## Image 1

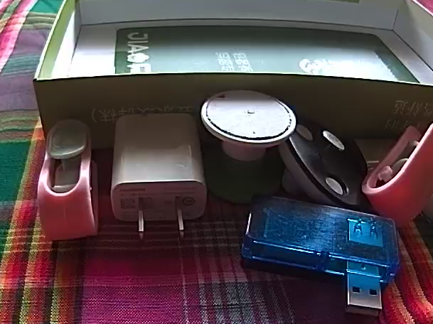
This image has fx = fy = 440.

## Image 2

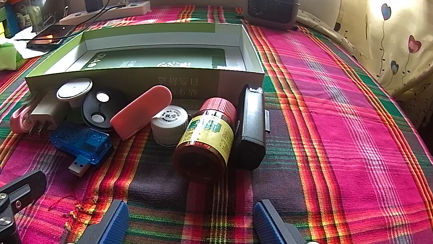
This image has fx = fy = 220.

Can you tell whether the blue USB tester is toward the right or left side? Left.
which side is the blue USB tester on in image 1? Right.
